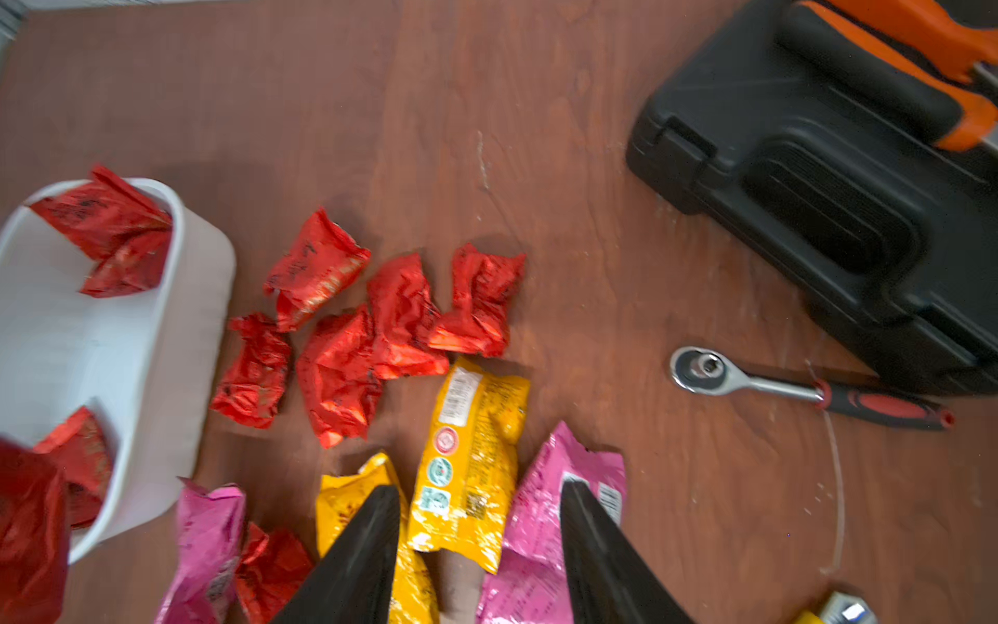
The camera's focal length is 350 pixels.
Along the tool axis, the white barcode label at [465, 380] sits beyond the tool tip by thirteen centimetres.
In the comparison of the ratchet wrench at [705, 371] and the red crinkly foil tea bag at [324, 263], the gripper's nearest is the ratchet wrench.
